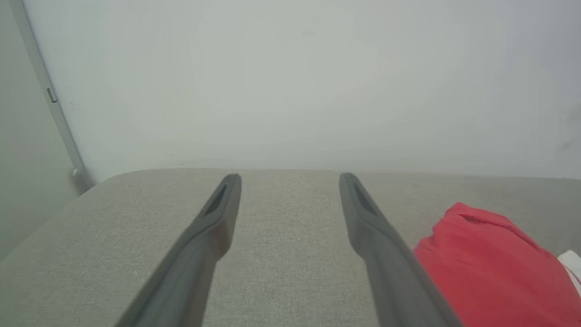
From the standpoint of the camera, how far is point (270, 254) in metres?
0.300

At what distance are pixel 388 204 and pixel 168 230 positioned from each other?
32.6 cm

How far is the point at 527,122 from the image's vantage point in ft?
2.063

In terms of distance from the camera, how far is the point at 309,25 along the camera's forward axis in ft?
1.830

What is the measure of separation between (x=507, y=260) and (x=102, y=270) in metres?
0.431

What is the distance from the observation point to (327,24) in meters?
0.554

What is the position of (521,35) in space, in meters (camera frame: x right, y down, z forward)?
(0.539, -0.301, 0.542)

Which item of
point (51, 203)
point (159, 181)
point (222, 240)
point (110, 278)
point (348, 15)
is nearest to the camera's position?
point (222, 240)

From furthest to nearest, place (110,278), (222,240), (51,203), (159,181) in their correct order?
(51,203), (159,181), (110,278), (222,240)

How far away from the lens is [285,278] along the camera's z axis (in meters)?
0.272

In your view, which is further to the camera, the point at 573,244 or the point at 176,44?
the point at 176,44

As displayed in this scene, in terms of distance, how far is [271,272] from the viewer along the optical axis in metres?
0.279

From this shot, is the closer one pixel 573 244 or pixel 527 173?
pixel 573 244

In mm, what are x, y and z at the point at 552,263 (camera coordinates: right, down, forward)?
(271, 104, 236)

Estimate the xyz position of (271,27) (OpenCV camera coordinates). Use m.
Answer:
(-0.044, -0.308, 0.563)

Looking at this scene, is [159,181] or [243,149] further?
[243,149]

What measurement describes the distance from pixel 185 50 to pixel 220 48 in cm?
8.5

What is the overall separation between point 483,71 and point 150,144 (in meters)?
0.894

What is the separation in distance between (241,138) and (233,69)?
0.178m

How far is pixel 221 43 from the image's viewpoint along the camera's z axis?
1.913 ft

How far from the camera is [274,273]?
0.908 ft

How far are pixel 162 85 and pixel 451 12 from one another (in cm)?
70.0

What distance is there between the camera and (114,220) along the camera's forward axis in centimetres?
36.5
